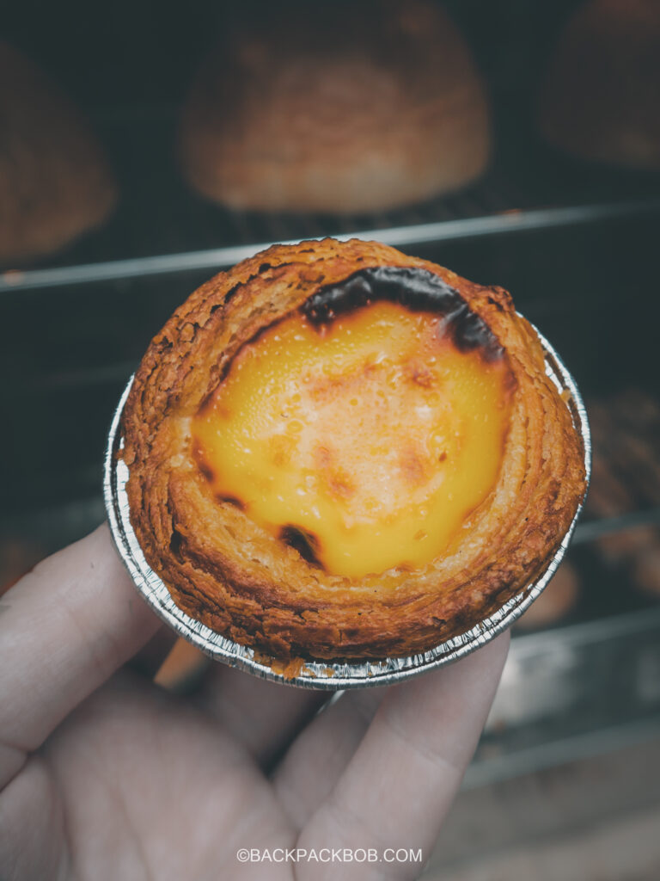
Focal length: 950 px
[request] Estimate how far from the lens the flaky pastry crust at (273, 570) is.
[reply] Looks like 15.0 centimetres.
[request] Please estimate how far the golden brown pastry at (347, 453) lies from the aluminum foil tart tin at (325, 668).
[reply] They're about 3.6 centimetres apart.
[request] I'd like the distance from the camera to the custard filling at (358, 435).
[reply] That's 16.4 centimetres.
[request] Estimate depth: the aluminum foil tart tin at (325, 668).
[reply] It's about 15.5 centimetres away.
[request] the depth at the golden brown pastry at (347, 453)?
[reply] Close to 16.2 centimetres.
